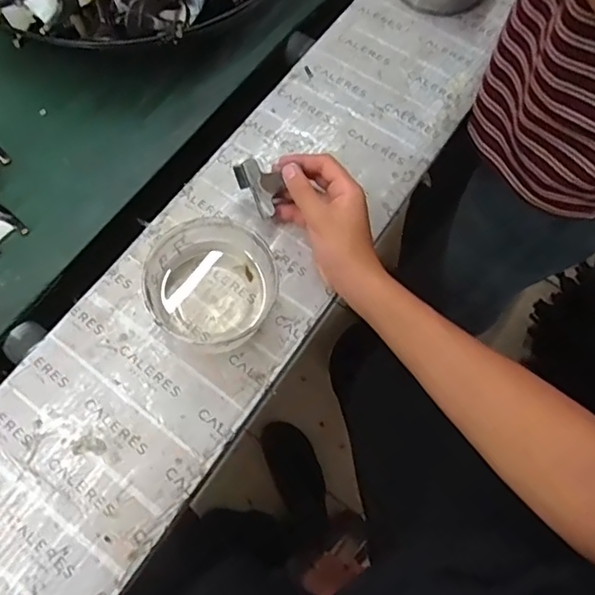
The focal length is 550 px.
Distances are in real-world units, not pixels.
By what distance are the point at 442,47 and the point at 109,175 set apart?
17.01 inches

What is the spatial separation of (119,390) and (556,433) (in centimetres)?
35.6

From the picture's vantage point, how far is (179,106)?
2.128 ft

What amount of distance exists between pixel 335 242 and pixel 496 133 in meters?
0.265

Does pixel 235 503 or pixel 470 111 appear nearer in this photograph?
pixel 470 111

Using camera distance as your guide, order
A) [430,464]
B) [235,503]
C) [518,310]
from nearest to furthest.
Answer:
[430,464] < [235,503] < [518,310]

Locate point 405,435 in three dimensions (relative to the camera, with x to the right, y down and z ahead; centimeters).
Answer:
(14.3, 18.4, 75.0)

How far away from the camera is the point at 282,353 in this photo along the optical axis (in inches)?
20.60

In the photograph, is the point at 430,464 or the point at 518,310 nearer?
the point at 430,464

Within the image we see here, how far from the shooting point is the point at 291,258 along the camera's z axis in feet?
1.836

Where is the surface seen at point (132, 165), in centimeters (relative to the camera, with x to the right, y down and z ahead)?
(-19.1, -15.3, 61.0)

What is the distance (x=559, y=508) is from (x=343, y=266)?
247 millimetres

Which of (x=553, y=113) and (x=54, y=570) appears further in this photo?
(x=553, y=113)

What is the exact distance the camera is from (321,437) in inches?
52.83

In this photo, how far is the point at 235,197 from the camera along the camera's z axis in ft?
1.873

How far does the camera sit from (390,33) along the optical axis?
2.209ft

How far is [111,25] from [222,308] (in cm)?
32.6

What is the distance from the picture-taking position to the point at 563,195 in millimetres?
595

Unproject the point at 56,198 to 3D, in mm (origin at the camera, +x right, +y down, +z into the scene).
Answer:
(-268, -110, 583)

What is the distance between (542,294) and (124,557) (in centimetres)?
127.4

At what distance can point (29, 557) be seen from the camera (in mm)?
441

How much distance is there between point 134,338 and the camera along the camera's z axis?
513 mm

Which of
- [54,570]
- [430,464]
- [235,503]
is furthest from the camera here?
[235,503]
